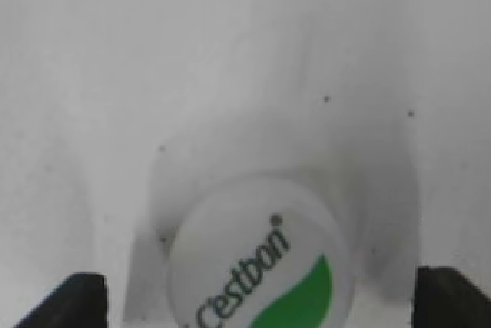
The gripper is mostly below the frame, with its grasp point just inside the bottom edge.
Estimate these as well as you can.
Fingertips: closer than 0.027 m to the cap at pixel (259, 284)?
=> yes
